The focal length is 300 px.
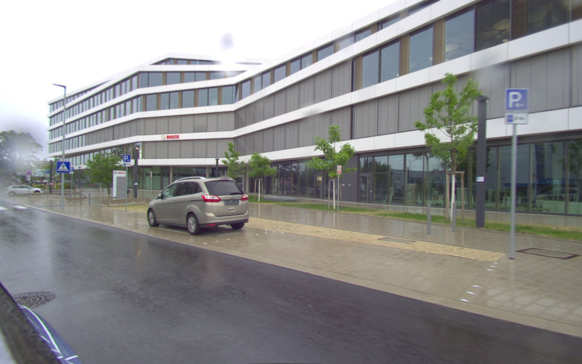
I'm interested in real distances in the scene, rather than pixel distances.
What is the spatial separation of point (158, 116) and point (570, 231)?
55.9 meters

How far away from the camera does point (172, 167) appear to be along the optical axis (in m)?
56.9

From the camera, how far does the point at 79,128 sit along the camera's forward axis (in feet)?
259

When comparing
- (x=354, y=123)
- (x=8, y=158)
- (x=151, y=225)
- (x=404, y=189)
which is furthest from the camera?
(x=8, y=158)

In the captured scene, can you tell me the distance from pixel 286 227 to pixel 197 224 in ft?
9.75

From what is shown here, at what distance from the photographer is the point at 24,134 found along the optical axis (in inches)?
2919

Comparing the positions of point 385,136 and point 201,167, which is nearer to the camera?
point 385,136

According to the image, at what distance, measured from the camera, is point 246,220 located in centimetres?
915

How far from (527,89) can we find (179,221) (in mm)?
9131

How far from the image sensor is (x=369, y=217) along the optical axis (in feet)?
45.4

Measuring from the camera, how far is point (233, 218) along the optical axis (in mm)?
8868

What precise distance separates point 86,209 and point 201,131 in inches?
1301

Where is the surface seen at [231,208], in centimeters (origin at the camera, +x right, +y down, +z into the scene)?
(-160, 77, 880)

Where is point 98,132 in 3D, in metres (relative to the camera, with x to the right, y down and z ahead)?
(-43.08, -10.78, 69.42)

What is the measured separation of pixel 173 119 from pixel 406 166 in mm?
42586

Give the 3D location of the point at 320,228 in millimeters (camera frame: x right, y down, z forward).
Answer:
(1093, 1506, 9817)

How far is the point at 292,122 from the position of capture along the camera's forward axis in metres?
35.2

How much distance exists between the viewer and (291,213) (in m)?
15.3

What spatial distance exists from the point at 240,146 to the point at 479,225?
3935 cm

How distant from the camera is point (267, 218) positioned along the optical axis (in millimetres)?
12874

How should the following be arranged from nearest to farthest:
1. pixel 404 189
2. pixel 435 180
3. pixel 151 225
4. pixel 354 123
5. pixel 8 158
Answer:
pixel 151 225 → pixel 404 189 → pixel 354 123 → pixel 435 180 → pixel 8 158

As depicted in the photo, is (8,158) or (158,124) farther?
(8,158)

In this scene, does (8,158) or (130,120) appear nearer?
(130,120)
